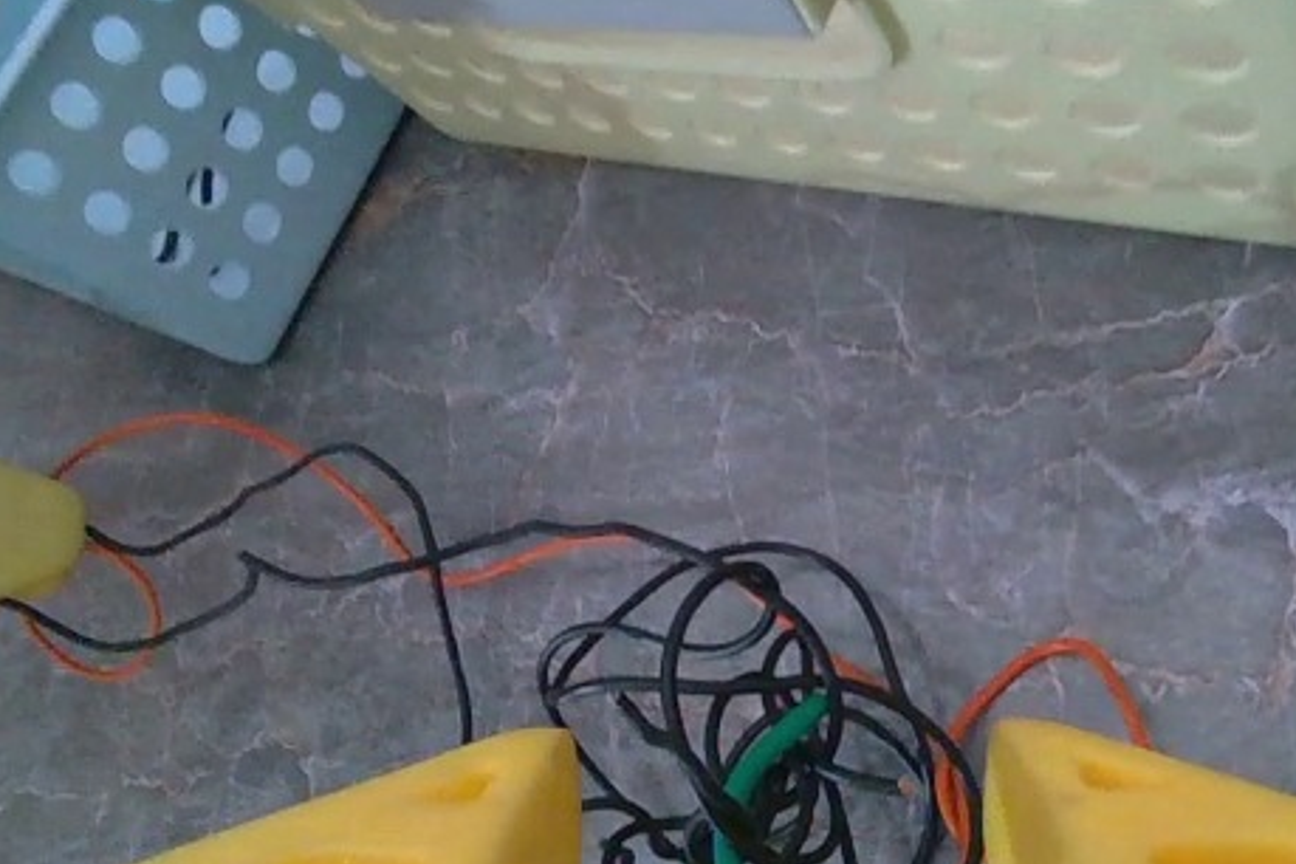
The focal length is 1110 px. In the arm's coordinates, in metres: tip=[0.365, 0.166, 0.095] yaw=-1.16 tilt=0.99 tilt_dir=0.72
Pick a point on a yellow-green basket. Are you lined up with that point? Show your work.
Yellow-green basket: at (1074, 86)
Going straight down, the gripper lands at: (1007, 833)
Gap right in the image ≈ 0.030 m
Gap up in the image ≈ 0.085 m
Image right, in the arm's axes = (cos(yaw), sin(yaw)) = (cos(-1.16), sin(-1.16)) = (0.399, -0.917)
Image up, in the arm's axes = (-sin(yaw), cos(yaw)) = (0.917, 0.399)
Move = gap right * image right + gap up * image up = 0.030 * (0.399, -0.917) + 0.085 * (0.917, 0.399) = (0.090, 0.006) m
New position = tip + move = (0.365, 0.166) + (0.090, 0.006) = (0.455, 0.172) m
Length of the move = sqrt(0.090^2 + 0.006^2) = 0.090 m
Lined up (within 0.02 m)? 0.090 >= 0.02, so no
